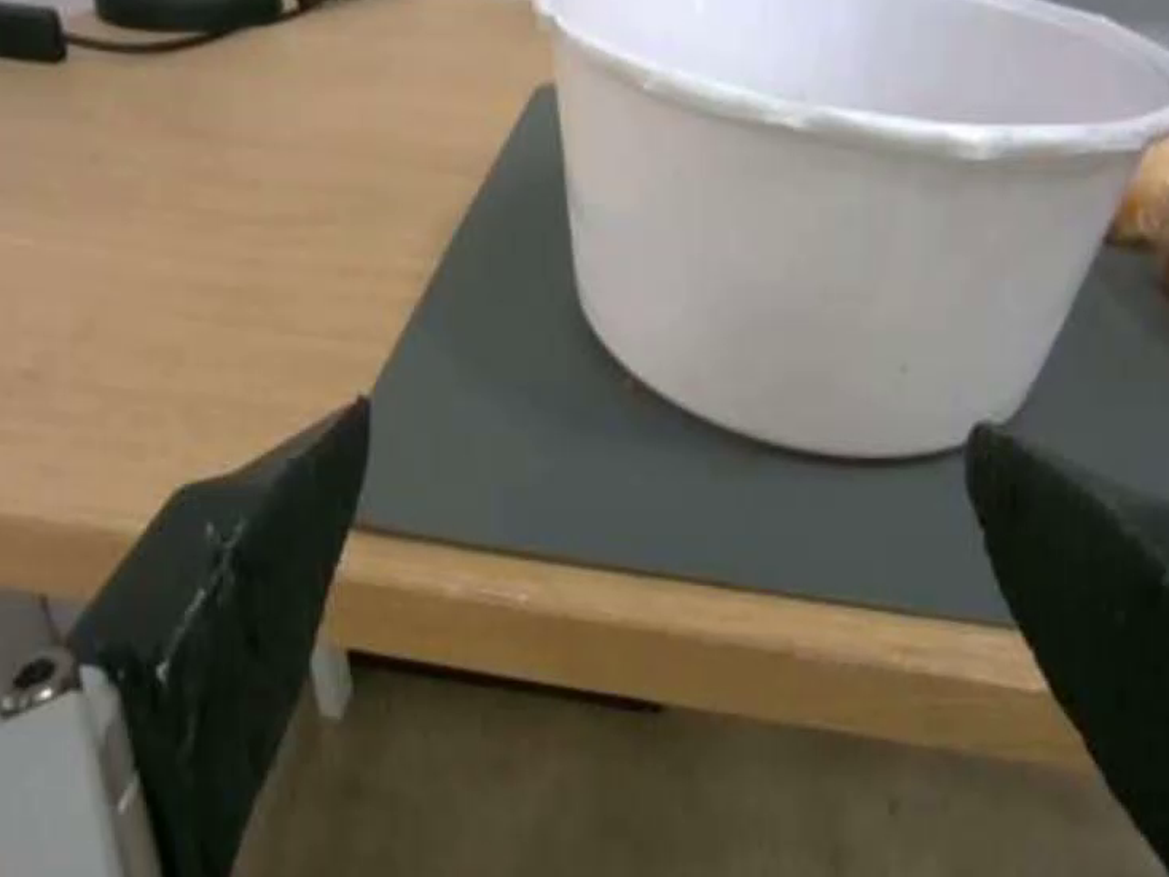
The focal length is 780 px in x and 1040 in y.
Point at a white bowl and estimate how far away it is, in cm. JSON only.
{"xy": [846, 172], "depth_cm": 20.9}
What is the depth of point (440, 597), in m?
0.23
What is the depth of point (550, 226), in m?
0.39
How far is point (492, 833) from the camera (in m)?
1.05
